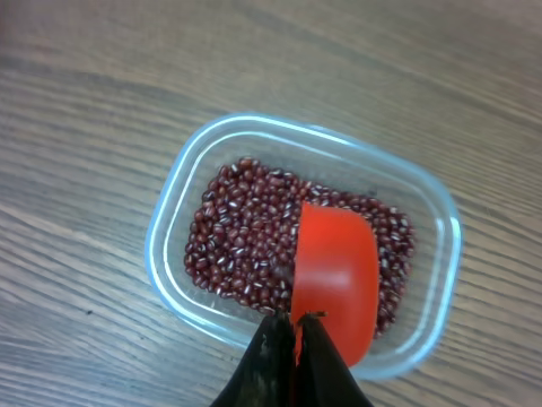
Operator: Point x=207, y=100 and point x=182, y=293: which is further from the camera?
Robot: Checking point x=207, y=100 against point x=182, y=293, the farther from the camera turns out to be point x=207, y=100.
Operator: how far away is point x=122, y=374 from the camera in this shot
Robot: In this image, the depth of point x=122, y=374 is roughly 24.2 cm.
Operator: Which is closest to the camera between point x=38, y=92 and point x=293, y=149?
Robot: Between point x=38, y=92 and point x=293, y=149, the one that comes first in depth is point x=293, y=149.
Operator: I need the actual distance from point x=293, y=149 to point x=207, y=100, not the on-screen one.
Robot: distance from point x=293, y=149 to point x=207, y=100 is roughly 10.5 cm
